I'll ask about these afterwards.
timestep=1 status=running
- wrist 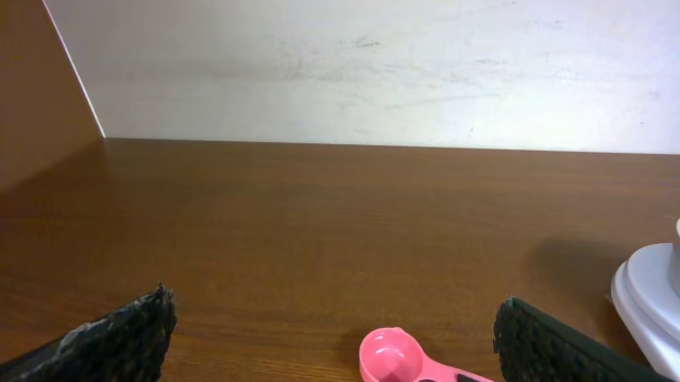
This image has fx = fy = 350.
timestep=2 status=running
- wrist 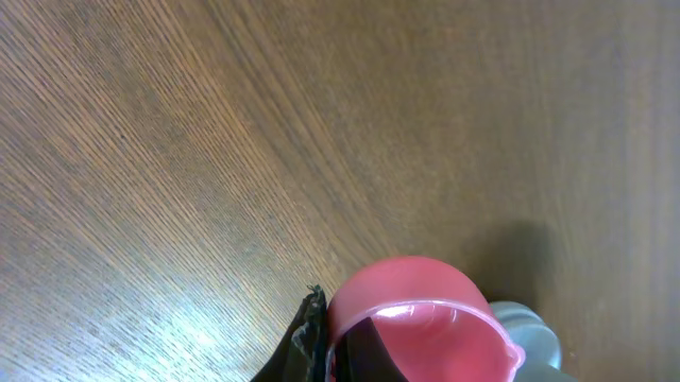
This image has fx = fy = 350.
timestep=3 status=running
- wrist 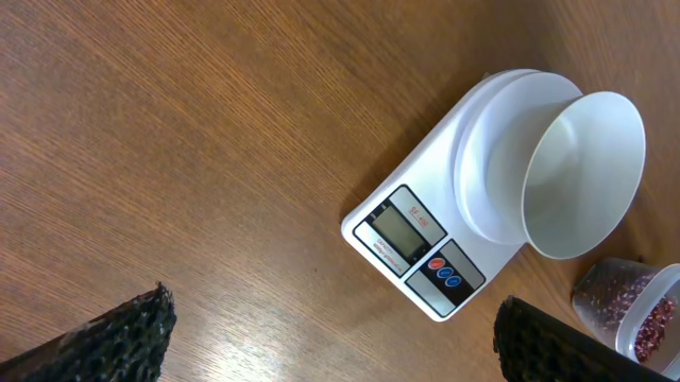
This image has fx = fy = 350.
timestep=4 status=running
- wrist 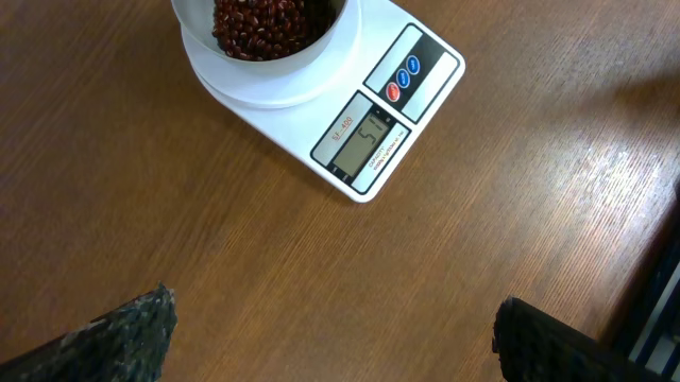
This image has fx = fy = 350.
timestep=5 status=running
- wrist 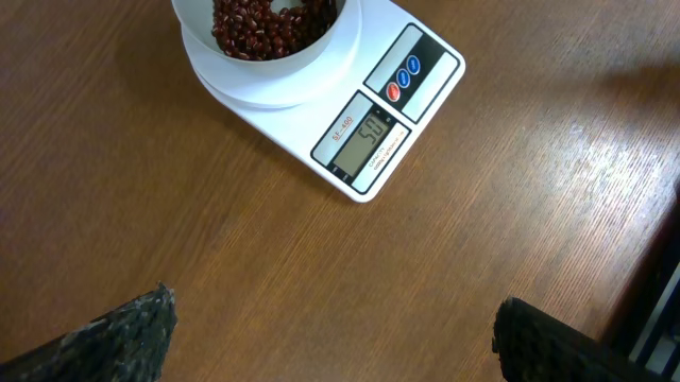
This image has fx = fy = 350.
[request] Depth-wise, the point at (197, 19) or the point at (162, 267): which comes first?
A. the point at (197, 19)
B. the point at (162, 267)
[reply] A. the point at (197, 19)
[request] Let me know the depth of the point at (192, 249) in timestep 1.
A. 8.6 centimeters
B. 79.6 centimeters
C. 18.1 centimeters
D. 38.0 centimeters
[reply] D. 38.0 centimeters
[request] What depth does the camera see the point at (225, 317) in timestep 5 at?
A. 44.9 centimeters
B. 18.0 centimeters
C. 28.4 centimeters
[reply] C. 28.4 centimeters
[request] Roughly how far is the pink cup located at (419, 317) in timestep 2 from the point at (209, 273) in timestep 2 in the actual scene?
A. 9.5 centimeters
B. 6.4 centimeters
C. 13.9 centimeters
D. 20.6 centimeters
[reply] C. 13.9 centimeters
